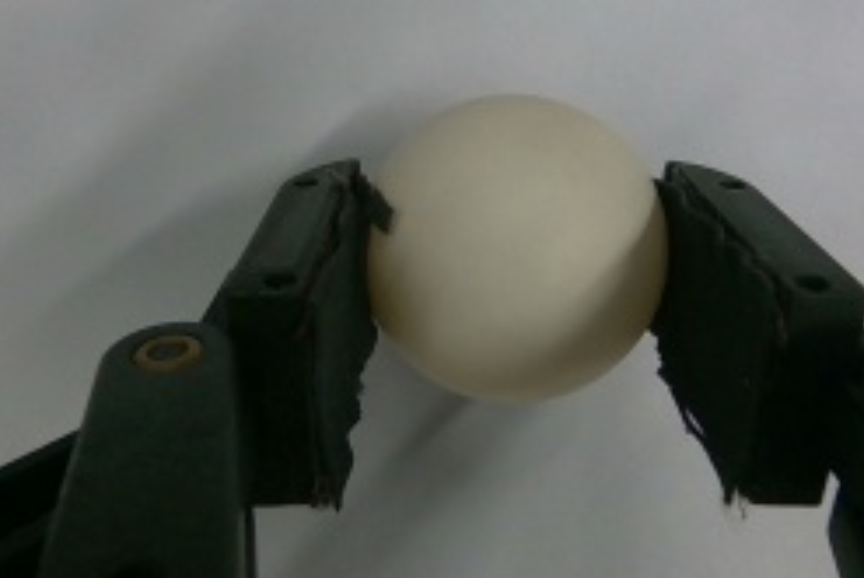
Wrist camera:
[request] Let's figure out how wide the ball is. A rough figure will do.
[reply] 0.03 m
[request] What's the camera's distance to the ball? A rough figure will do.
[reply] 0.07 m
